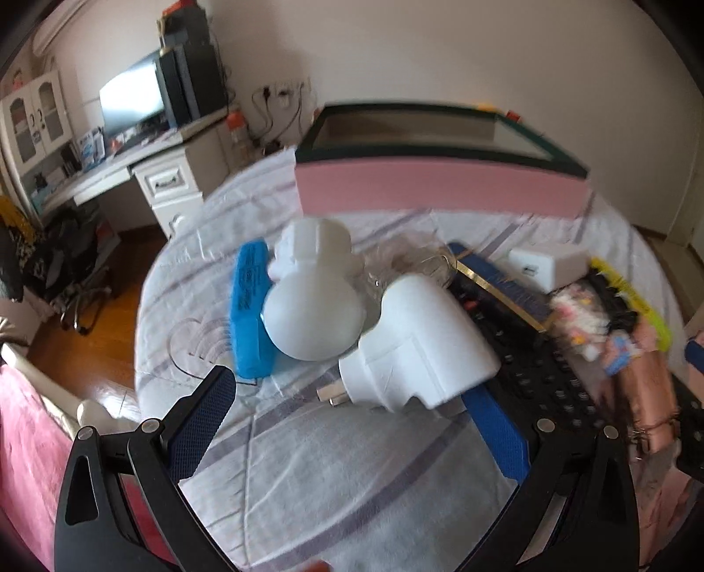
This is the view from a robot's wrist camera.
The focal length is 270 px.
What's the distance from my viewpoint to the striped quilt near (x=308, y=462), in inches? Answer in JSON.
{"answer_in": 3.7}

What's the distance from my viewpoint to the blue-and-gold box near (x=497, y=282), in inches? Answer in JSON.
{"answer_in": 4.9}

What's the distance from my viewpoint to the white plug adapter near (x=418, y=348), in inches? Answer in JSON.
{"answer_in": 3.5}

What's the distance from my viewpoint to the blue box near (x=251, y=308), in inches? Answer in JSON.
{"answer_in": 5.5}

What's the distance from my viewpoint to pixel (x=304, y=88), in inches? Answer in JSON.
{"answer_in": 39.5}

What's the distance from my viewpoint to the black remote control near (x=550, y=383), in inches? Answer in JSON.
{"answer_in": 3.7}

